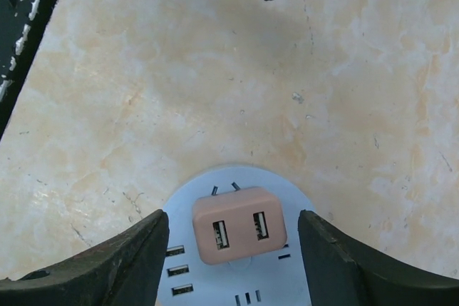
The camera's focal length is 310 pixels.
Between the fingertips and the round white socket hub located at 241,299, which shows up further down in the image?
In the image, the round white socket hub located at 241,299 appears further down.

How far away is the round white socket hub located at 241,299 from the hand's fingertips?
2.6 in away.

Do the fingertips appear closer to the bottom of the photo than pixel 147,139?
Yes.

